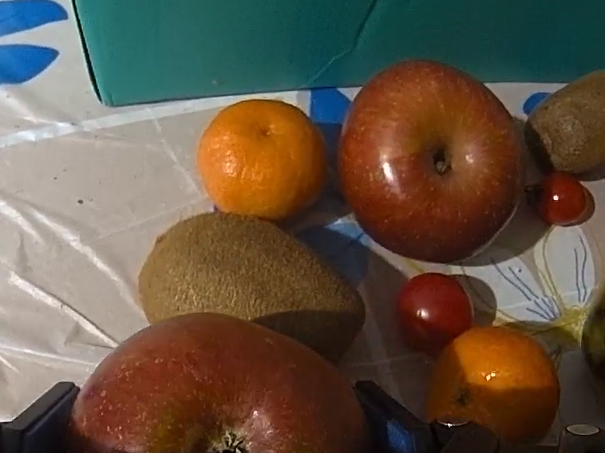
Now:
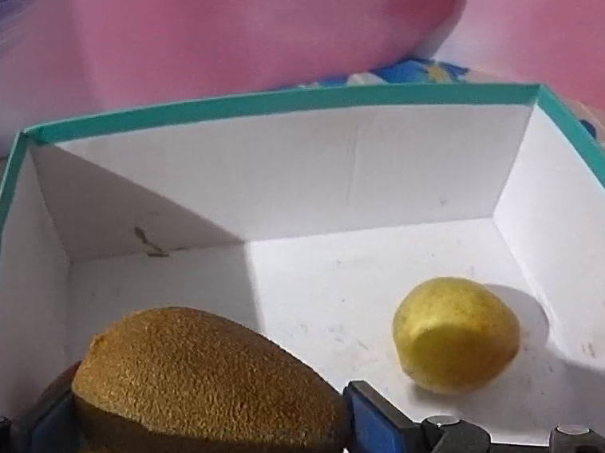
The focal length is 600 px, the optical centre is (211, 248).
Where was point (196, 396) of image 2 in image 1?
moved
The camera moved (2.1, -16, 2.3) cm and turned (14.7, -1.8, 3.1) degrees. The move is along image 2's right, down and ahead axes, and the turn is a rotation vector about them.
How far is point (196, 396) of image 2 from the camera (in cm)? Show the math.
In image 1: it moved, so can't triangulate
Depth ≈ 11.8 cm
